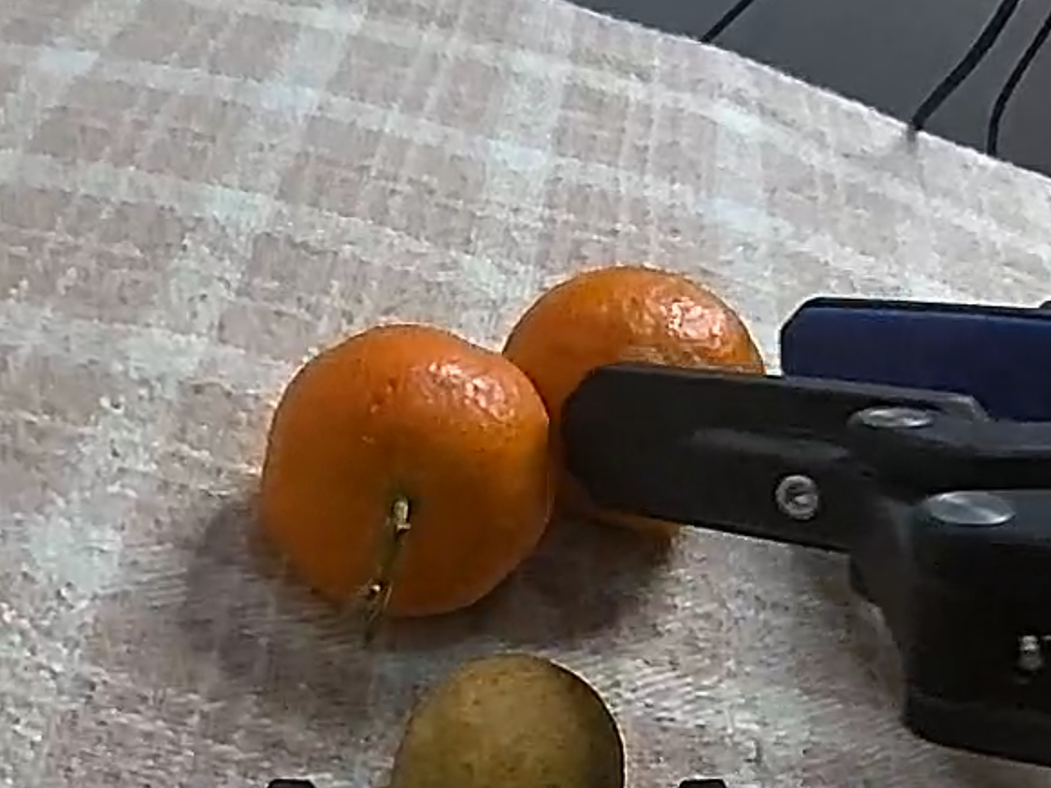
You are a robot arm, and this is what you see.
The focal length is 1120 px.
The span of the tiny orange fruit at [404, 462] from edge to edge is 36 mm.
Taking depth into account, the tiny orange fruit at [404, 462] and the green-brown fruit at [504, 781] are 39 mm apart.
